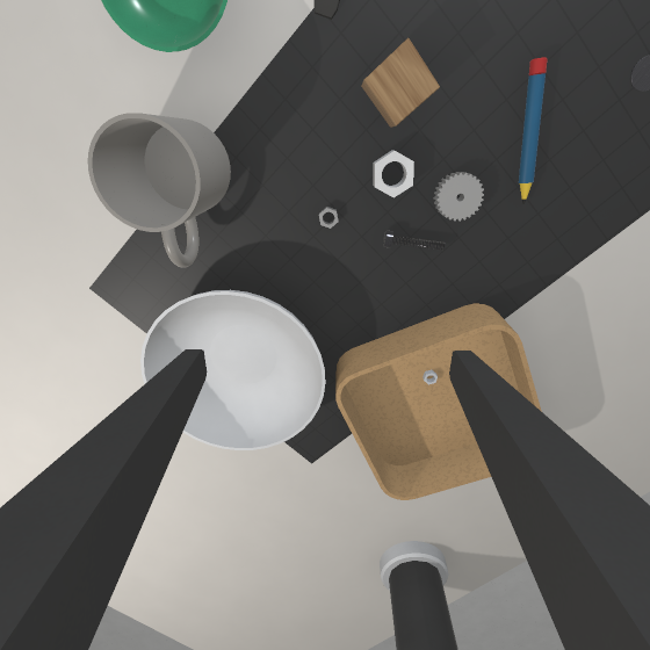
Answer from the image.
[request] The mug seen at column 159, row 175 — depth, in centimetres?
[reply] 35.7
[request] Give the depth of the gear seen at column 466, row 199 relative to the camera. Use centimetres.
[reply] 34.8
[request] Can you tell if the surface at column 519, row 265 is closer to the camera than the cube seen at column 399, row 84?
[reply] nope
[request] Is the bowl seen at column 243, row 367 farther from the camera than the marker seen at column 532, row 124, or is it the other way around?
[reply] bowl
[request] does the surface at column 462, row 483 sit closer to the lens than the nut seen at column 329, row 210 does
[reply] nope
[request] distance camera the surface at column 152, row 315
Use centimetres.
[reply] 41.7
